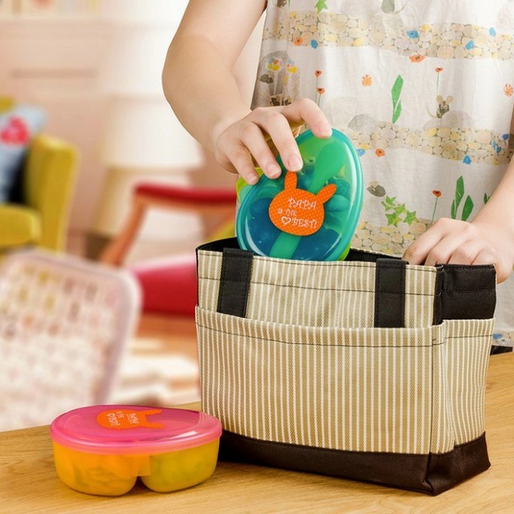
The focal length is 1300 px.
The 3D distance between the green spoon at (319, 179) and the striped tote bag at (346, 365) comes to 17 centimetres.
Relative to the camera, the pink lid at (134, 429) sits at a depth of 111 centimetres.
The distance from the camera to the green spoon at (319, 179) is 116 centimetres.
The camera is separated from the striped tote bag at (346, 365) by 112 centimetres.
